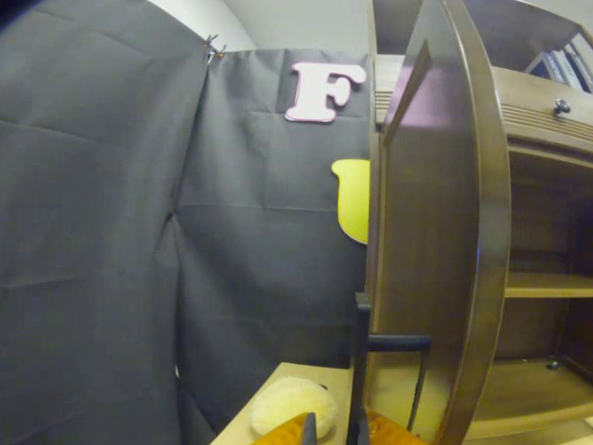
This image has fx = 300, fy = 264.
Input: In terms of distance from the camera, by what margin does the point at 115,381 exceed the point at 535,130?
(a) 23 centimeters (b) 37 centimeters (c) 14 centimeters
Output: a
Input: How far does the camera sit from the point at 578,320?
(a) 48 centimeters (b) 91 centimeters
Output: a
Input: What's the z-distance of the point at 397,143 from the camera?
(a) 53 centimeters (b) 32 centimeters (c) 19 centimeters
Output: b
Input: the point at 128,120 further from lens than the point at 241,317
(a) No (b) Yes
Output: a
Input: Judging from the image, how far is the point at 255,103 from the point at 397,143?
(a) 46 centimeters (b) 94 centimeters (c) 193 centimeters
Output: b
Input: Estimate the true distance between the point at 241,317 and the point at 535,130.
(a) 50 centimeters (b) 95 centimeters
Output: b
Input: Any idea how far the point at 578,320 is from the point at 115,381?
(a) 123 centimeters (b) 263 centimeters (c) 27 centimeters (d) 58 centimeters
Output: a
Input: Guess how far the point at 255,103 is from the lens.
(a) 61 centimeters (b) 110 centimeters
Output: b
